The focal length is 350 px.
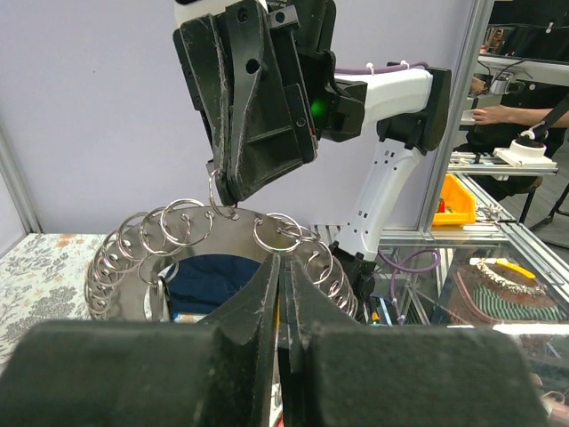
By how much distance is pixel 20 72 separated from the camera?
719 mm

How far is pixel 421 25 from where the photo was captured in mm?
680

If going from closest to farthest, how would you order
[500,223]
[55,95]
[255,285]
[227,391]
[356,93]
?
[227,391]
[255,285]
[356,93]
[55,95]
[500,223]

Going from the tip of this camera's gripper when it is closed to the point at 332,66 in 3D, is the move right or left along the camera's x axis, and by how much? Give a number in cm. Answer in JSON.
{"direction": "right", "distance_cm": 4.6}

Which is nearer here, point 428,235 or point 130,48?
point 130,48

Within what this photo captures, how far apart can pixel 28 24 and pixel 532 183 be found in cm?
183.6

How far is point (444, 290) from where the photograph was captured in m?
0.722

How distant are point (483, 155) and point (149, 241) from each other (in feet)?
4.924

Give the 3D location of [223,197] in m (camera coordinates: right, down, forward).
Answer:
(-0.029, -0.010, 0.158)

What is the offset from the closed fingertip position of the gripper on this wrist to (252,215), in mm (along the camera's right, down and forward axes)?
(-12, -20, 12)

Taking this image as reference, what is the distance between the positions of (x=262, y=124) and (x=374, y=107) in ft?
0.827

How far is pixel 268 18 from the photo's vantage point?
20.9 centimetres

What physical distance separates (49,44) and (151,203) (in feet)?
1.278

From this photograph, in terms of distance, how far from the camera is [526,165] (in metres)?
1.250

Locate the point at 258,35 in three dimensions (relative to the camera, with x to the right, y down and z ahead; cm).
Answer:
(-1.6, -10.1, 19.1)

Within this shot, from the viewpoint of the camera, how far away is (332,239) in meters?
0.875

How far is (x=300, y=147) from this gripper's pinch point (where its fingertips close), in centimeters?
9.8

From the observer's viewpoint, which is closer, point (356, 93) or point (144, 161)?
point (356, 93)

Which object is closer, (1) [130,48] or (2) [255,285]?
(2) [255,285]

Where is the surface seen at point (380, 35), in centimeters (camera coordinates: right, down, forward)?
(18.7, -36.7, 68.9)

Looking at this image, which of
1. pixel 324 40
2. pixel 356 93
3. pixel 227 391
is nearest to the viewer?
pixel 227 391

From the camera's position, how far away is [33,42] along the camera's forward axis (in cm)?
69.1

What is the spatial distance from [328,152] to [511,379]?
2.689 feet

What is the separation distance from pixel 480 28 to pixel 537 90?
865 mm

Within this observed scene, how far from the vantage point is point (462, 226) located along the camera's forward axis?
0.935 meters

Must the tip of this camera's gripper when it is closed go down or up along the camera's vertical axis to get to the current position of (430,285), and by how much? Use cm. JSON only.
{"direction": "down", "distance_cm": 12.4}

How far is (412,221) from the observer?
0.907m
